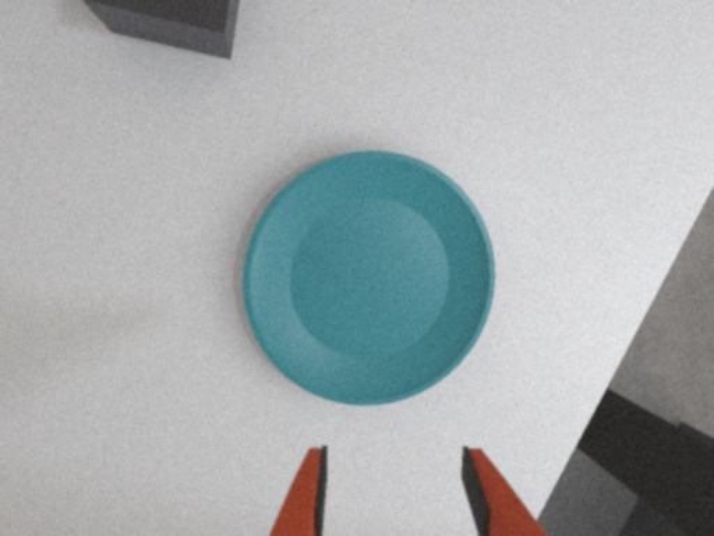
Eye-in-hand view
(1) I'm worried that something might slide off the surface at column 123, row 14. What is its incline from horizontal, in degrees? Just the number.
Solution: 89
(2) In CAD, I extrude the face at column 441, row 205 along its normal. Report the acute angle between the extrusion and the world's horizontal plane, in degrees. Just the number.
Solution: 71
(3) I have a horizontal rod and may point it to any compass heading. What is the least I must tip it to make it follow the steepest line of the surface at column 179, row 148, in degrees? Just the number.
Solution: 0
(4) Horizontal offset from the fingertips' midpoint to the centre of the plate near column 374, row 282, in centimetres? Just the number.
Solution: 4
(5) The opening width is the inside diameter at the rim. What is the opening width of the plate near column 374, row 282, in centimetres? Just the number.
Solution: 17
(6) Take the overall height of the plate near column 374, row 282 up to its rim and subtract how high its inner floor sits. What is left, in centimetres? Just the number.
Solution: 1
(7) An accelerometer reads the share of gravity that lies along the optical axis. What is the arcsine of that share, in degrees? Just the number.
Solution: 77
